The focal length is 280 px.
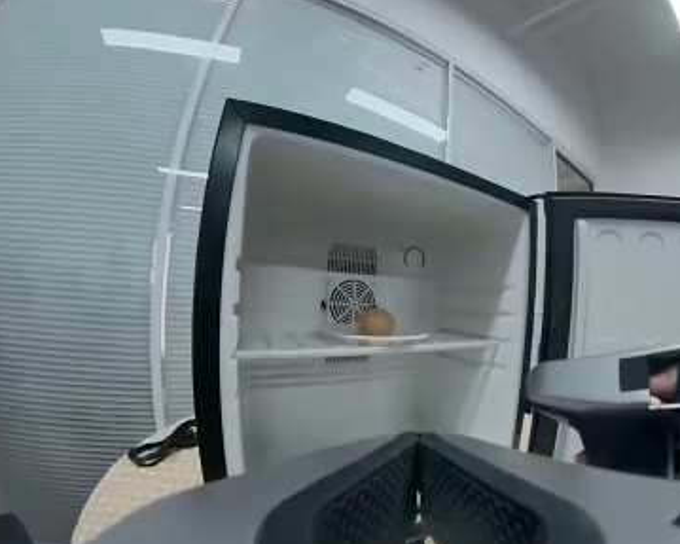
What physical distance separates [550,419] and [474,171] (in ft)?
4.607

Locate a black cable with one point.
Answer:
(165, 442)

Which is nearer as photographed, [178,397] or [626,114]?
[178,397]

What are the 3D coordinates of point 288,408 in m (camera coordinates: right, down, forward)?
(-0.088, 0.215, 0.434)

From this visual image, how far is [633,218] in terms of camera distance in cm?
25.1

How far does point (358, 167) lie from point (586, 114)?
3293 mm

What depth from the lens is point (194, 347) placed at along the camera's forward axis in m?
0.219

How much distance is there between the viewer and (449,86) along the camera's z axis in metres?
1.331

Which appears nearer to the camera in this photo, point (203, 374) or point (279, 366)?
point (203, 374)

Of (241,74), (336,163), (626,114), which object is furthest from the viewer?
(626,114)

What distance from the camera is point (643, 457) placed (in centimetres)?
6.9

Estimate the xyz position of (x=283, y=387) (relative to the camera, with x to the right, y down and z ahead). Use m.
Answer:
(-0.094, 0.179, 0.435)

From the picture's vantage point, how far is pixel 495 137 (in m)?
1.473

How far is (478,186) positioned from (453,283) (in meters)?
0.212

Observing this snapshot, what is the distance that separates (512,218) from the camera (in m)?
0.365

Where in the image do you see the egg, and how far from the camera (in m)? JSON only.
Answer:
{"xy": [375, 321], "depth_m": 0.364}

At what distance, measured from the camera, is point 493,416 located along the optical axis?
1.196 feet

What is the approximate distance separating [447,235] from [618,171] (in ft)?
10.034

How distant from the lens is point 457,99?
1.366m
